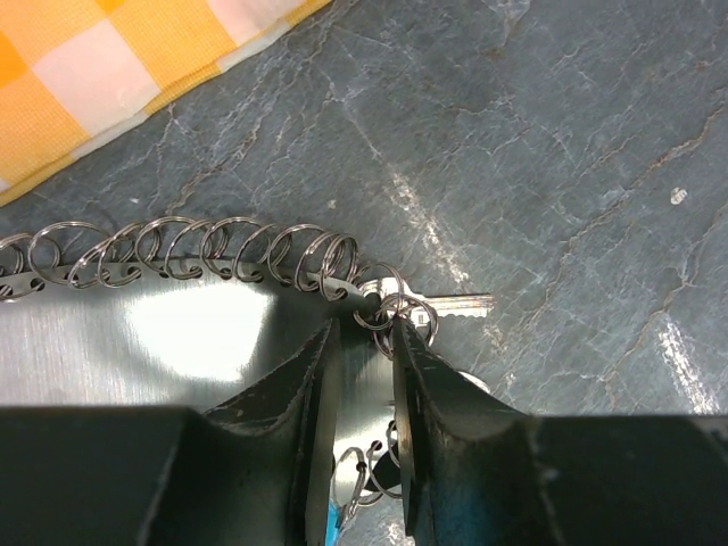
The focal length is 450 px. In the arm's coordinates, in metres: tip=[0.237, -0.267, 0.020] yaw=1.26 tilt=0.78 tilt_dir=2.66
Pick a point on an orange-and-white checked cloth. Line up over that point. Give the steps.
Orange-and-white checked cloth: pixel (89, 67)
Where the gripper would land: (362, 325)
Gap right in the image ~ -0.078 m
Gap up in the image ~ 0.080 m
Image right, in the arm's axes = (cos(yaw), sin(yaw)) = (cos(1.26), sin(1.26)) = (0.306, 0.952)
Image up, in the arm's axes = (-sin(yaw), cos(yaw)) = (-0.952, 0.306)
Move = gap right * image right + gap up * image up = -0.078 * (0.306, 0.952) + 0.080 * (-0.952, 0.306) = (-0.100, -0.050) m
Target = tip + move = (0.237, -0.267) + (-0.100, -0.050) = (0.137, -0.317) m
Length of the move = sqrt((-0.100)**2 + (-0.050)**2) = 0.112 m
Lined up to begin with (within 0.02 m)? 0.112 >= 0.02, so no
